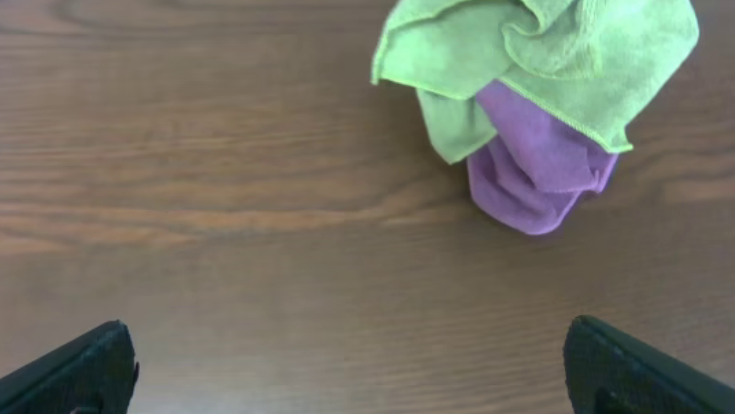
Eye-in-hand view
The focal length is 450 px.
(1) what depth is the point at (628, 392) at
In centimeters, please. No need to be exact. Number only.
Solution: 7
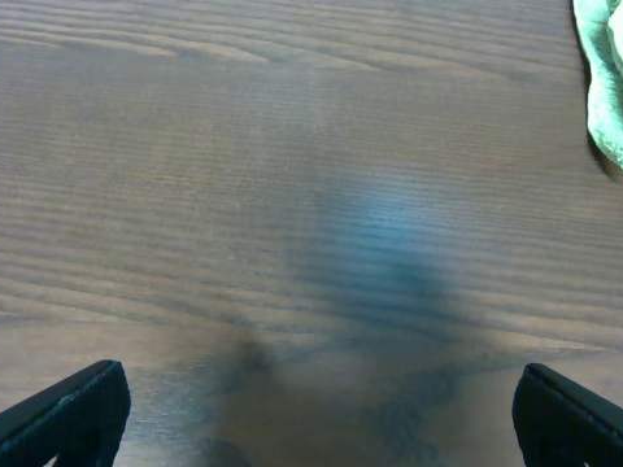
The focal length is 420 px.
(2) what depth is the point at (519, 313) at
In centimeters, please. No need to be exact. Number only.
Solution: 20
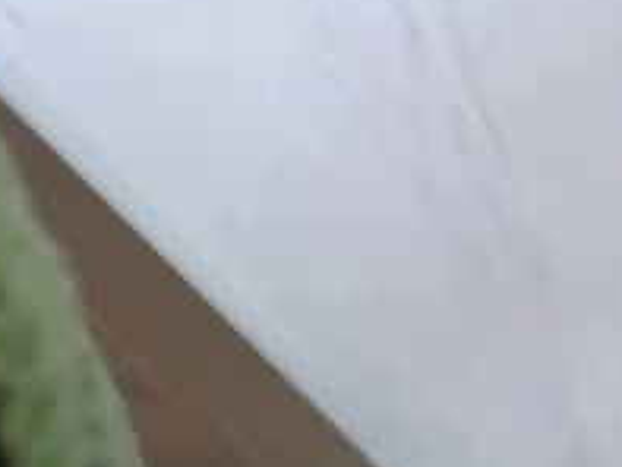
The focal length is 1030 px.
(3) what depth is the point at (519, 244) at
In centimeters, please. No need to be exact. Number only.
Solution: 55
